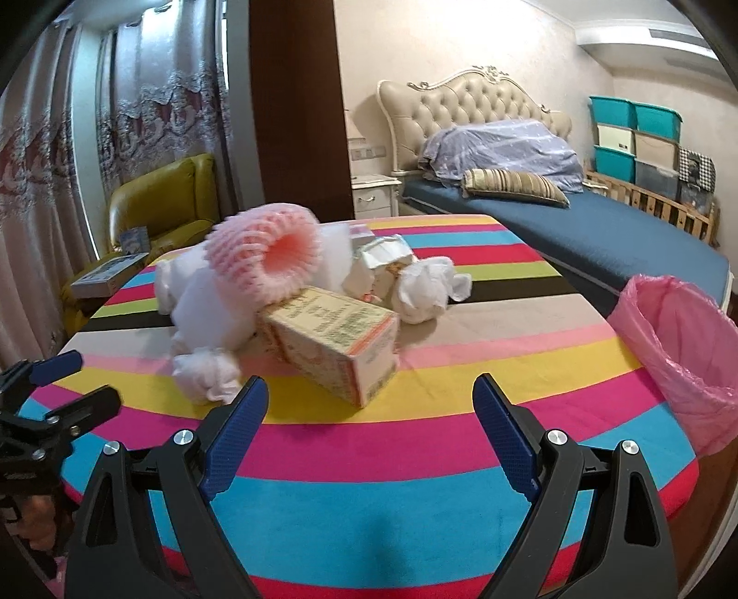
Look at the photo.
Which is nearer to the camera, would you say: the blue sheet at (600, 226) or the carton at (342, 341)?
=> the carton
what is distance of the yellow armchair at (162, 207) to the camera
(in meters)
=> 1.23 m
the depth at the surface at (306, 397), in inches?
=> 8 in
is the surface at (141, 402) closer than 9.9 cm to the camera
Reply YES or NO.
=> NO
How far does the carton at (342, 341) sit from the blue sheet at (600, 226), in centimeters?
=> 126 cm
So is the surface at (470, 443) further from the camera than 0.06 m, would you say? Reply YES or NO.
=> YES
